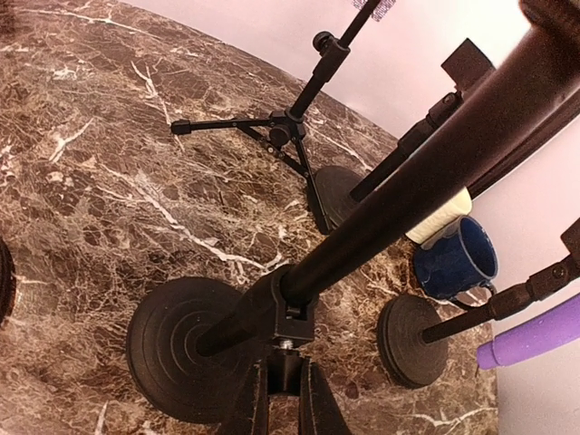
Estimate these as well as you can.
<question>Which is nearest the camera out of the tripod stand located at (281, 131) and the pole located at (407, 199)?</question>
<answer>The pole.</answer>
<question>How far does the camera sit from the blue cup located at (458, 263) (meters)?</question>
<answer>0.315m.</answer>
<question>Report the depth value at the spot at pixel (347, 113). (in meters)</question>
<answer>0.516m.</answer>
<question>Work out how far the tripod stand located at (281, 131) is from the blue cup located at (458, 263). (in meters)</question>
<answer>0.246m.</answer>
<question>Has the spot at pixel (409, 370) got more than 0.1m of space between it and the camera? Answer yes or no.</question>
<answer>Yes.</answer>
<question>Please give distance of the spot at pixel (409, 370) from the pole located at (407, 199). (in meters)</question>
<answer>0.286m.</answer>
